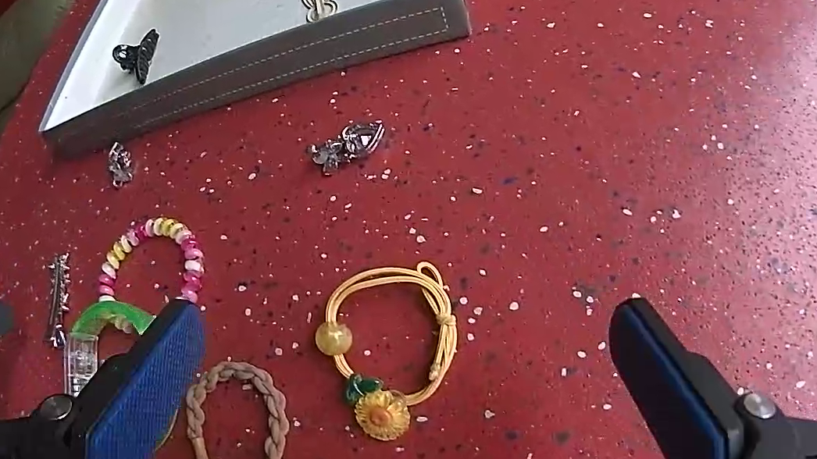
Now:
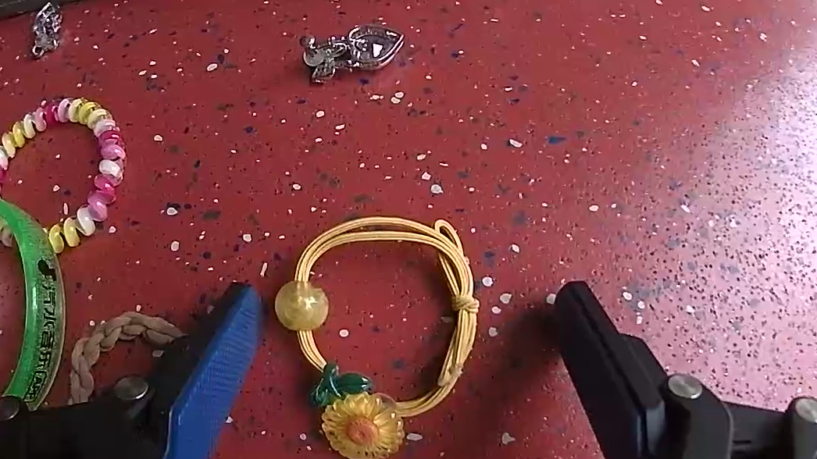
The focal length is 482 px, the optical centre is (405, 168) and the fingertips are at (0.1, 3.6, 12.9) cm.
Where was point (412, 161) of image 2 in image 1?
[402, 221]
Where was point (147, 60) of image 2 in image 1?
[203, 178]
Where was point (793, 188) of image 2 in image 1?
[743, 165]
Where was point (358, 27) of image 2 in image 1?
[349, 124]
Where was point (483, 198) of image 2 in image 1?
[456, 239]
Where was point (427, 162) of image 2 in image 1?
[412, 220]
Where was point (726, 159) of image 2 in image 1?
[667, 158]
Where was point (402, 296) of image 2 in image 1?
[403, 320]
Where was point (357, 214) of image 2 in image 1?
[366, 268]
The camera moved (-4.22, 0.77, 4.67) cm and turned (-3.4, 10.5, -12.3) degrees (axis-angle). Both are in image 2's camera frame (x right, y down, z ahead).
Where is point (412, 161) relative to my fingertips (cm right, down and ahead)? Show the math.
Match in image 1: (402, 221)
Lens distortion: small
With the camera's turn undone = (402, 221) rotated by (3.4, -10.5, 12.3) degrees = (305, 182)
Disparity in x = 305 - 412 = -107 px
Pixels from centre = 305 - 405 = -100 px
Depth = (focal length · move right - pixels from centre · move ahead) / disparity = (482 · (-4.22) - (-100) · 4.67) / (-107) = (-2034.04 - (-467)) / (-107) = -1567.04 / (-107) = 14.6 cm
Right of the camera = (x - centre x) · depth / focal length = (412 - 405) · 14.6 / 482 = 0.2 cm
Down from the camera = (y - centre y) · depth / focal length = (161 - 168) · 14.6 / 482 = -0.2 cm
Offset = (right, down, depth) - fingertips = (0.2, -0.2, 14.6) - (0.1, 3.6, 12.9) = (0.1, -3.8, 1.7) cm
Is that point where the fingertips would close? no
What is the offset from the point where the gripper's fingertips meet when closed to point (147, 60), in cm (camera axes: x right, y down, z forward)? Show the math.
Match in image 1: (203, 178)
Lens distortion: too large to triangulate
Depth ≈ 16.9 cm
Right of the camera ≈ -10.3 cm
Down from the camera ≈ -4.3 cm
Offset = (right, down, depth) - fingertips = (-10.3, -4.3, 16.9) - (0.1, 3.6, 12.9) = (-10.4, -7.9, 4.0) cm
Is that point where the fingertips would close? no
